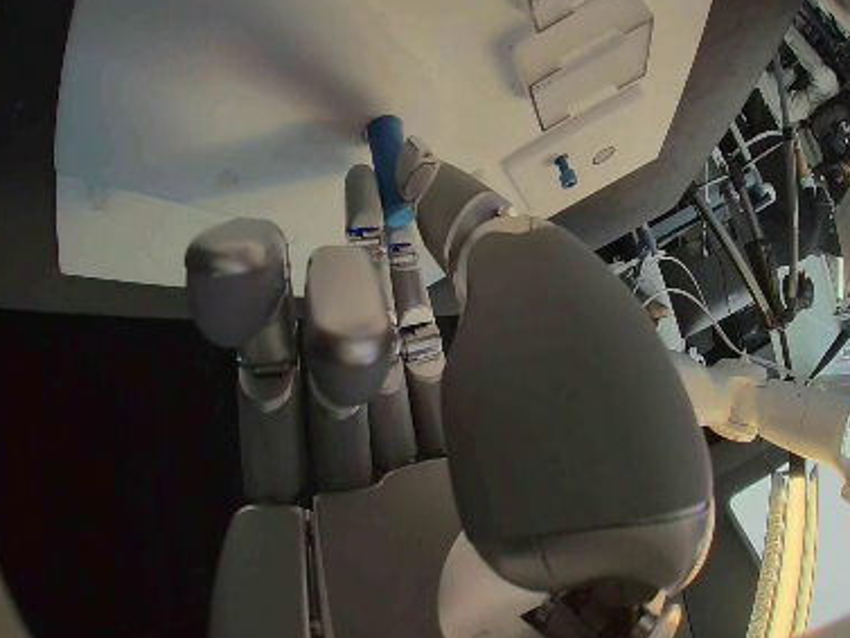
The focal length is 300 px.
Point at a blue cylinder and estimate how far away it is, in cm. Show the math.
Location: (384, 134)
Endpoints: (381, 116), (404, 226)
Apparent span = sqrt((404 - 381)**2 + (226 - 116)**2) = 112 px
Physical span ~ 4.5 cm
Depth = focal length * physical span / apparent span = 300 * 4.5 / 112 = 12.1 cm
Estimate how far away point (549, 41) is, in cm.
10.9
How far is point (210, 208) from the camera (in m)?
0.128
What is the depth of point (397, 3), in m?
0.089
